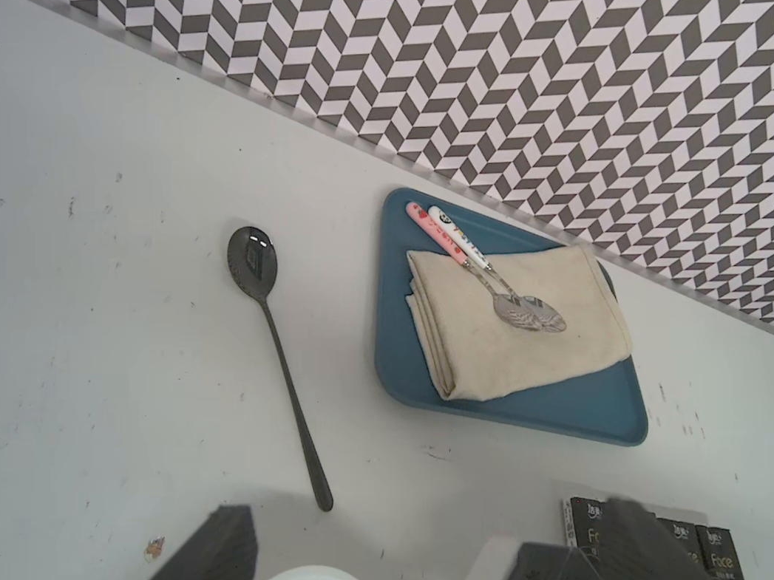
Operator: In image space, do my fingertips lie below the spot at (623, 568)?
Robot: no
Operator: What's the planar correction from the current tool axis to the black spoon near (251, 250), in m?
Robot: left by 0.12, then down by 0.12
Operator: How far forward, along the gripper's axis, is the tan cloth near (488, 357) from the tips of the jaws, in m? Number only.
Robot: 0.29
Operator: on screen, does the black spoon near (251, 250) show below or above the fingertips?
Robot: above
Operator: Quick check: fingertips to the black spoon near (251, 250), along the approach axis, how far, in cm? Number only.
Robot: 29
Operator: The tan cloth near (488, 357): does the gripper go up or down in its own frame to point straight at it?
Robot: down
